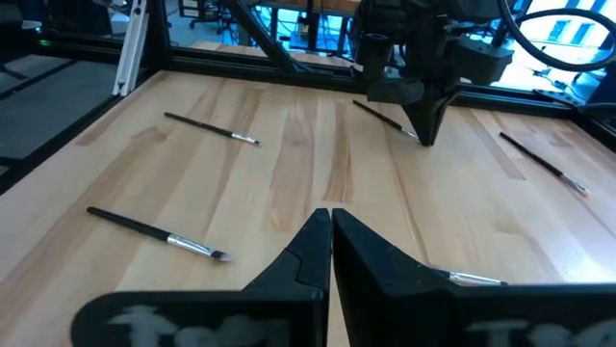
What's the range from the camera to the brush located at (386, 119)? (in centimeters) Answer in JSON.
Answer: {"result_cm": 46.3}
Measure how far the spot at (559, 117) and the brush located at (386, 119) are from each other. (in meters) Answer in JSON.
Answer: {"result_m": 0.333}
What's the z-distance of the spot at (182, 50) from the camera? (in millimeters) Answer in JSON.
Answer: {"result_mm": 550}
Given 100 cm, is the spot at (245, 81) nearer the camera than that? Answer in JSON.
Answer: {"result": true}
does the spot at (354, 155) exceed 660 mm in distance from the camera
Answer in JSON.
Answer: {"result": false}
